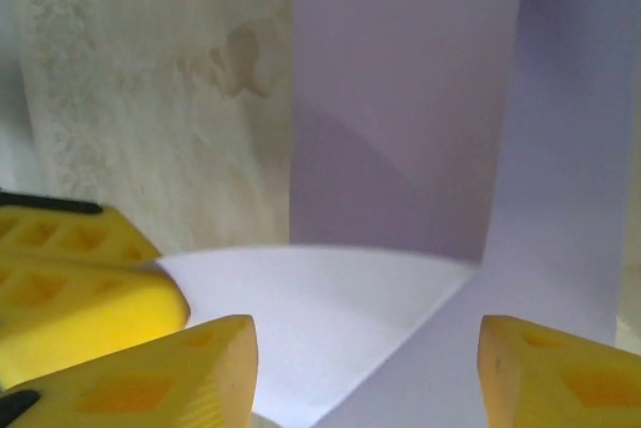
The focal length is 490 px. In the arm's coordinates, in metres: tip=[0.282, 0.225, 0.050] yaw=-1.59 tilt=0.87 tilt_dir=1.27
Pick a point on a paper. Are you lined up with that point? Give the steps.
Paper: at (303, 300)
Where the gripper would land if it went straight down: (490, 276)
Offset right in the picture: about -0.026 m
Offset up in the picture: about -0.002 m
Picture right, in the arm's axes = (cos(yaw), sin(yaw)) = (cos(-1.59), sin(-1.59)) = (-0.019, -1.000)
Picture up, in the arm's axes = (-sin(yaw), cos(yaw)) = (1.000, -0.019)
Move = offset right * picture right + offset up * picture up = -0.026 * (-0.019, -1.000) + (-0.002) * (1.000, -0.019) = (-0.002, 0.026) m
New position = tip + move = (0.282, 0.225) + (-0.002, 0.026) = (0.280, 0.251) m
Length of the move = sqrt((-0.002)^2 + 0.026^2) = 0.026 m
Lined up (within 0.02 m)? 0.026 >= 0.02, so no
